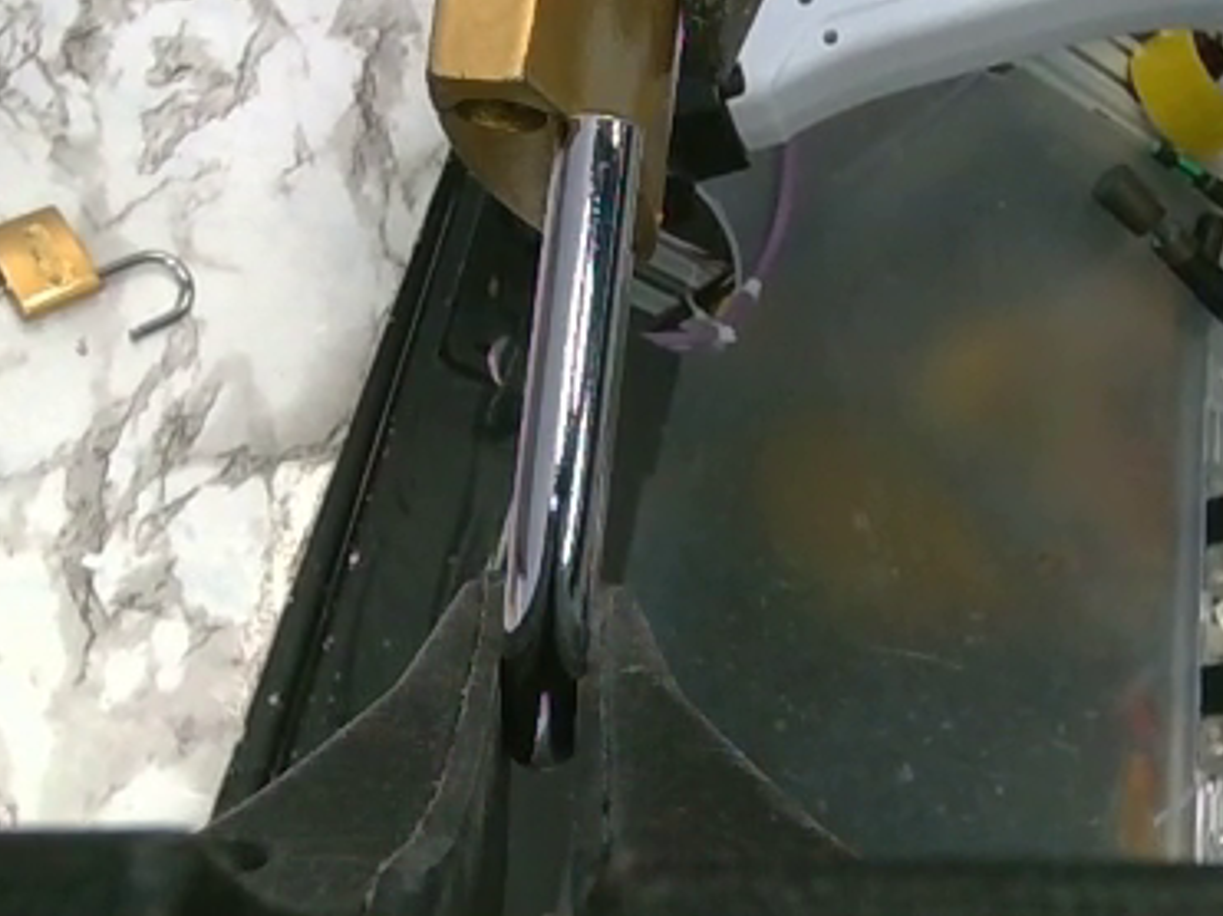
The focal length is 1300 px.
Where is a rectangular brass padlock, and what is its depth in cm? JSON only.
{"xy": [41, 258], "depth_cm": 48.1}
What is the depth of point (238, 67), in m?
0.557
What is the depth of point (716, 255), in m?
0.660
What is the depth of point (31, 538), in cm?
46.4
